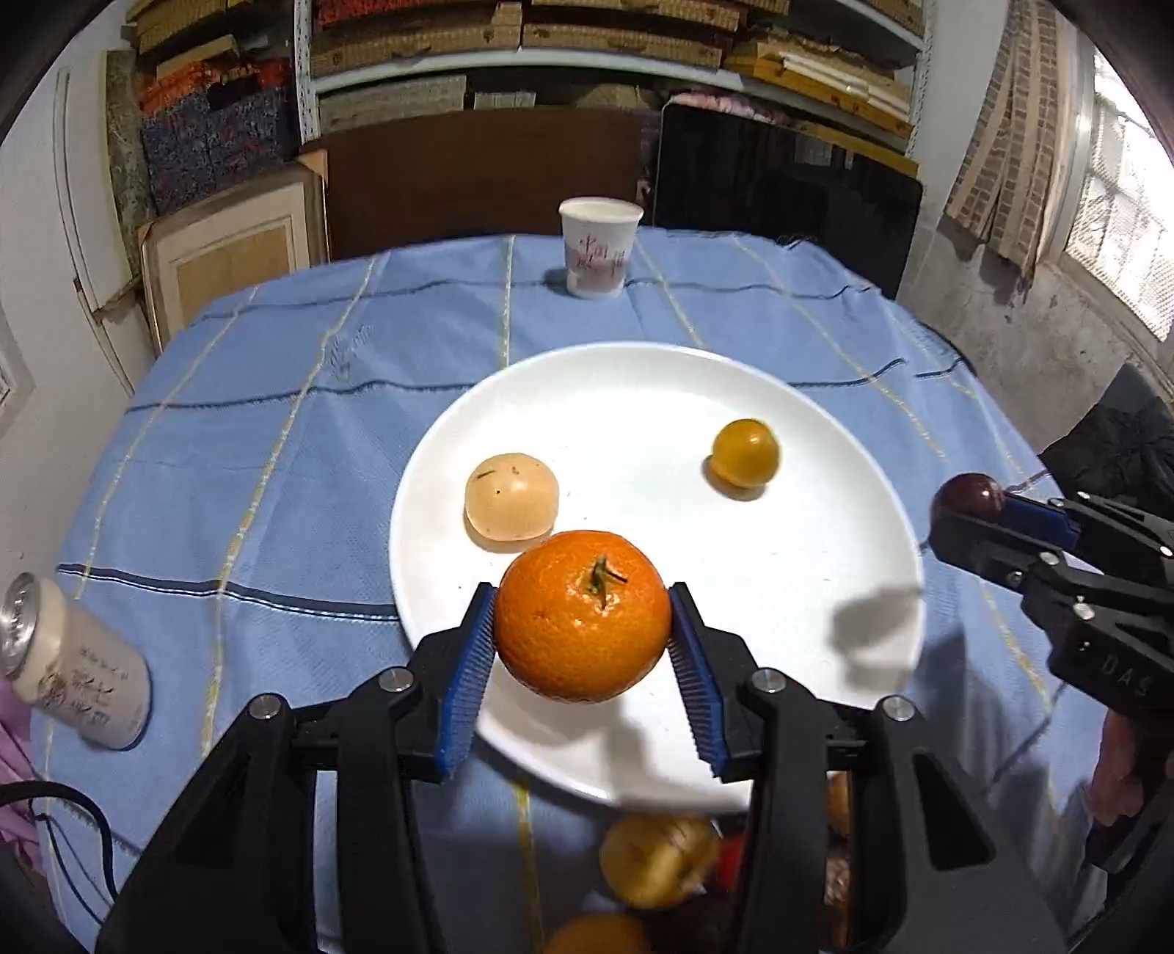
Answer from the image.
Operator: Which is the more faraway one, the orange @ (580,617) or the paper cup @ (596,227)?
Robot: paper cup
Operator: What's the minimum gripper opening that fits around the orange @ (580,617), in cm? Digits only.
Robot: 4.3
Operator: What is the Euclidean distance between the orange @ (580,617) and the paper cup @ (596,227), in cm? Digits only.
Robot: 33.4
